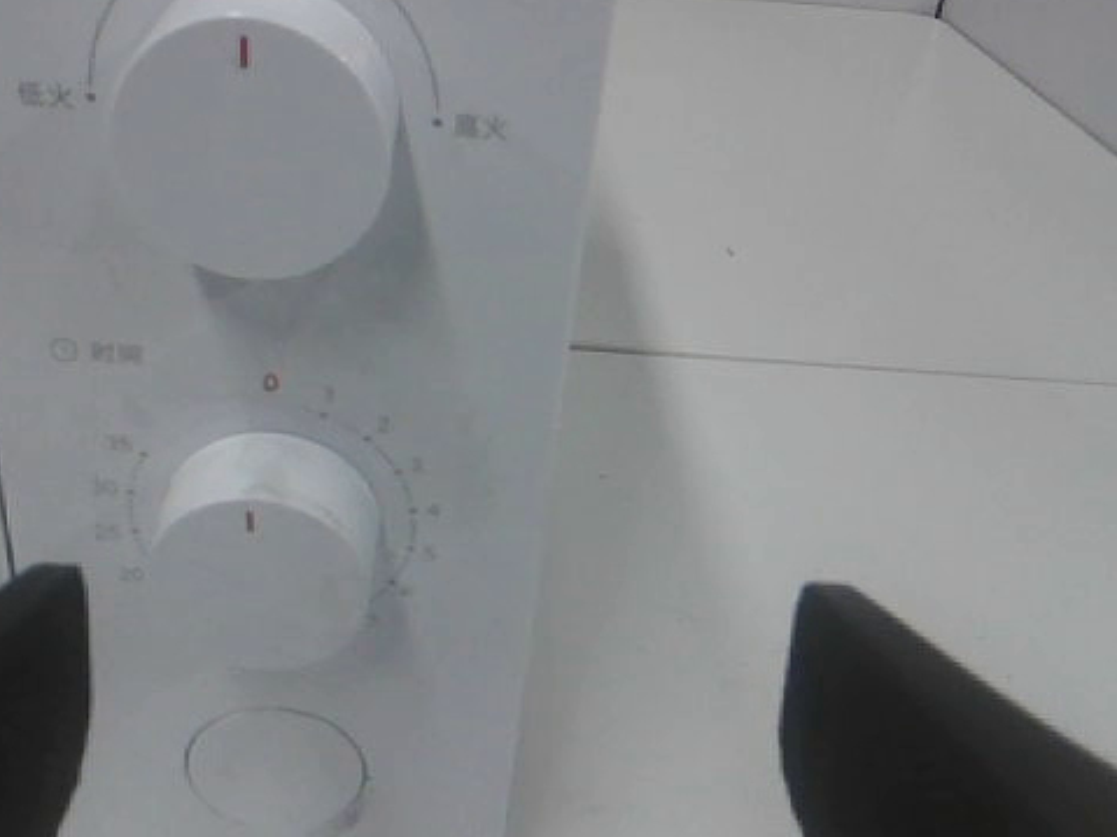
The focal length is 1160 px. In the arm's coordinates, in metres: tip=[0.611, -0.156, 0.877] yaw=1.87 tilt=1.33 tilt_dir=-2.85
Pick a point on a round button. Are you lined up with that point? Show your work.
Round button: at (276, 772)
Where the gripper would land if it went straight down: below the picture
Offset right in the picture ~ -0.025 m
Offset up in the picture ~ 0.064 m
Picture right, in the arm's axes = (cos(yaw), sin(yaw)) = (cos(1.87), sin(1.87)) = (-0.295, 0.956)
Picture up, in the arm's axes = (-sin(yaw), cos(yaw)) = (-0.956, -0.295)
Move = offset right * picture right + offset up * picture up = -0.025 * (-0.295, 0.956) + 0.064 * (-0.956, -0.295) = (-0.054, -0.043) m
New position = tip + move = (0.611, -0.156) + (-0.054, -0.043) = (0.557, -0.199) m
Length of the move = sqrt((-0.054)**2 + (-0.043)**2) = 0.069 m
Lined up (within 0.02 m)? 0.069 >= 0.02, so no
